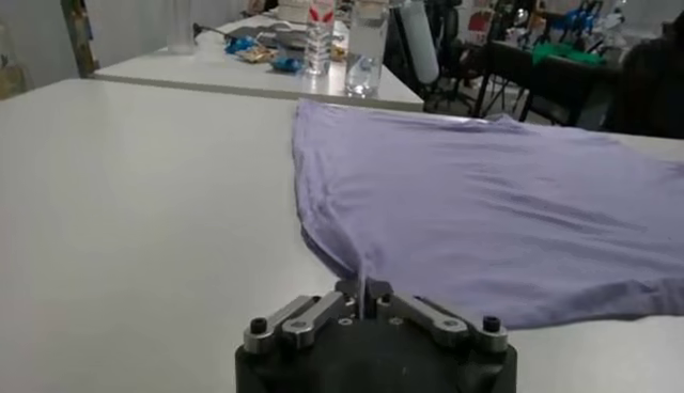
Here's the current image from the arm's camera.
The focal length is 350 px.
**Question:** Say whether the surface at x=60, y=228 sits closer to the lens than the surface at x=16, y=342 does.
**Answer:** No.

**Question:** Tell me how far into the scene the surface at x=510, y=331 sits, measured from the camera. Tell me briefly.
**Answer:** Depth: 8.2 inches.

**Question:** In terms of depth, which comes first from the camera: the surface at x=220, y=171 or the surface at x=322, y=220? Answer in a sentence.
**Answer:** The surface at x=322, y=220 is in front.

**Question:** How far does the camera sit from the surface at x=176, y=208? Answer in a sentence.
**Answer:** Its depth is about 11.0 inches.

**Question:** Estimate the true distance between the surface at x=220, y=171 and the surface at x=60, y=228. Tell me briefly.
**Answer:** About 5.3 inches.

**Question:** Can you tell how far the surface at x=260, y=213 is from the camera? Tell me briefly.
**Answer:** 11.4 inches or so.

